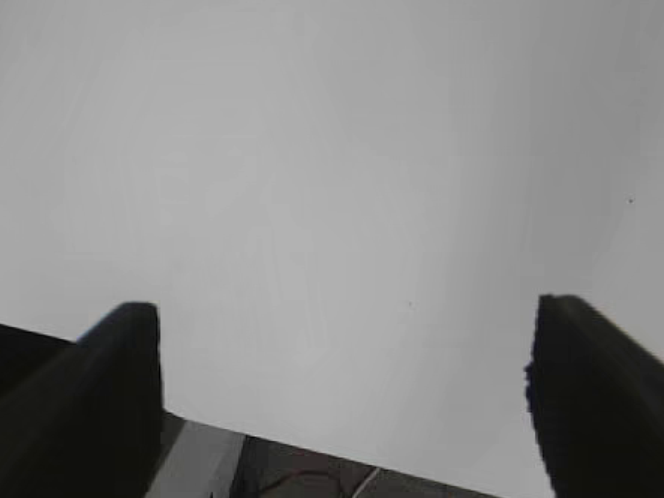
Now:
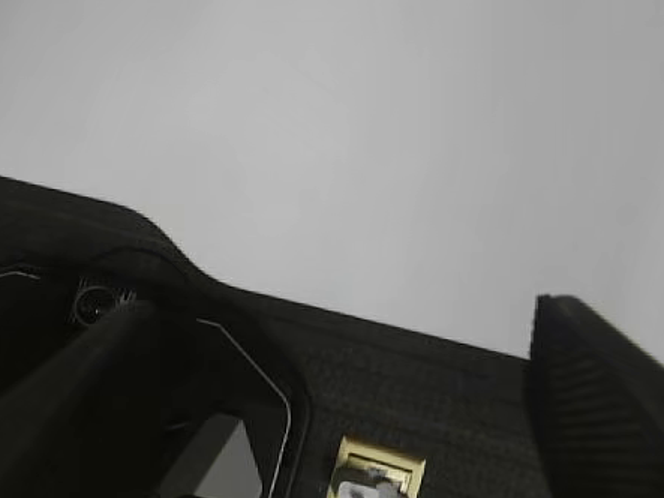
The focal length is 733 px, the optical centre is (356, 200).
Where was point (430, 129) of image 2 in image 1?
[391, 272]
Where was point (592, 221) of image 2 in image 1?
hidden
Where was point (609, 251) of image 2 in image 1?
hidden
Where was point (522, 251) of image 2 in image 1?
[480, 395]
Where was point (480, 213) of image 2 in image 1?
[439, 358]
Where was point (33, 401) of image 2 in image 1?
on the gripper
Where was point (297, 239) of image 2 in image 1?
[251, 375]
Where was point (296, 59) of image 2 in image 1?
[245, 192]
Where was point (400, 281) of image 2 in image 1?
[355, 418]
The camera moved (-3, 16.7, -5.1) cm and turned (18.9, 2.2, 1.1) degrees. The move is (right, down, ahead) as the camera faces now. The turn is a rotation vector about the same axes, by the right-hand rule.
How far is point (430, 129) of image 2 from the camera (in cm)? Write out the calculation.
Same point in image 1: (391, 272)
Lens distortion: small
Corrected for the turn = (391, 272) rotated by (-18.9, -2.2, -1.1) degrees = (369, 533)
Disparity in y = 533 - 129 = 404 px
Pixels from centre = 533 - 200 = 333 px
Depth = (focal length * move down - pixels from centre * move ahead) / disparity = (733 * 16.7 - 333 * (-5.1)) / 404 = (12241.1 - (-1698.3)) / 404 = 13939.4 / 404 = 34.5 cm
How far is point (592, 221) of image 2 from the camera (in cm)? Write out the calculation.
Same point in image 1: hidden, so can't triangulate
Estimated depth ≈ 34.0 cm
